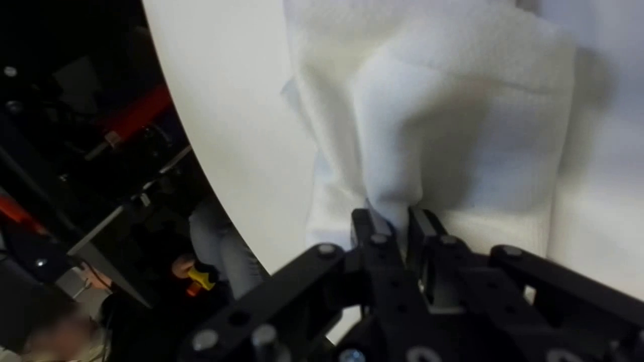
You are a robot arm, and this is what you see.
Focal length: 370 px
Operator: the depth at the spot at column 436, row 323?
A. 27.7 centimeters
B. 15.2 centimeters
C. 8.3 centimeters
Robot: C
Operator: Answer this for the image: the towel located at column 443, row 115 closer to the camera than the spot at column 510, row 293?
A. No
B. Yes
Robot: A
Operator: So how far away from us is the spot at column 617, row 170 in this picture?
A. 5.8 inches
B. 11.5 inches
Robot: A
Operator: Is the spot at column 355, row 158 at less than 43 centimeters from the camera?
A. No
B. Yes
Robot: B
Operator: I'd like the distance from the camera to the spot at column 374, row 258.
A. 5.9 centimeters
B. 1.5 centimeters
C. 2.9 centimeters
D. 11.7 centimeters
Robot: D
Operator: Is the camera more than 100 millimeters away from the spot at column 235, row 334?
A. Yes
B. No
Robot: B
